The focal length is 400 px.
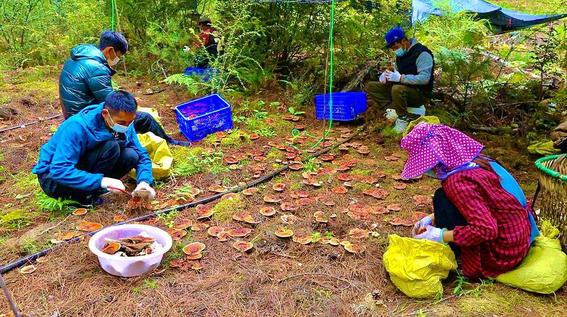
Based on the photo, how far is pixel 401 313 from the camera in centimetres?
275

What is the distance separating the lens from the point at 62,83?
4.65m

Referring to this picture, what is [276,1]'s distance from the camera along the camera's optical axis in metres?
6.03

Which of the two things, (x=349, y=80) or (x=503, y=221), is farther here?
(x=349, y=80)

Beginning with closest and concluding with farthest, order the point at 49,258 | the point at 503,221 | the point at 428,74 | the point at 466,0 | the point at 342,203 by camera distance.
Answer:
the point at 503,221 < the point at 49,258 < the point at 342,203 < the point at 428,74 < the point at 466,0

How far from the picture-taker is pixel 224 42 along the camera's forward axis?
24.2 ft

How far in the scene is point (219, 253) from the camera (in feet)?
11.0

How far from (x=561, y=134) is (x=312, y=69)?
173 inches

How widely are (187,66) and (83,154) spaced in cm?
481

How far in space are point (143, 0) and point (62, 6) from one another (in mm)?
2160

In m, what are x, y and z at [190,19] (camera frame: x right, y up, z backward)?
(-2.11, 3.14, -8.95)

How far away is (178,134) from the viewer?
20.3 ft

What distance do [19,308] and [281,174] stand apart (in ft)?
9.53

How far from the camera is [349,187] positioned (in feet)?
14.9

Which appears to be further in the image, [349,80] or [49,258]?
[349,80]

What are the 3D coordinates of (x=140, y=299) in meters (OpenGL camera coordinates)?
(-1.02, -1.00, -2.83)

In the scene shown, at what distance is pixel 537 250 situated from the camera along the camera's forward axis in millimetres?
2861

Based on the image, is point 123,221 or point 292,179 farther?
point 292,179

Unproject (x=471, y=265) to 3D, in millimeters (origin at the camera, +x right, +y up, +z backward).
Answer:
(1381, -781, -2906)

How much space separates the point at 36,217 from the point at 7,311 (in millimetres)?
1401

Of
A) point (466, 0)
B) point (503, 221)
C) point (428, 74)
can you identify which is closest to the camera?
point (503, 221)

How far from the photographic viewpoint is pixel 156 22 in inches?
340

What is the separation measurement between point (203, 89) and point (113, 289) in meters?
4.79
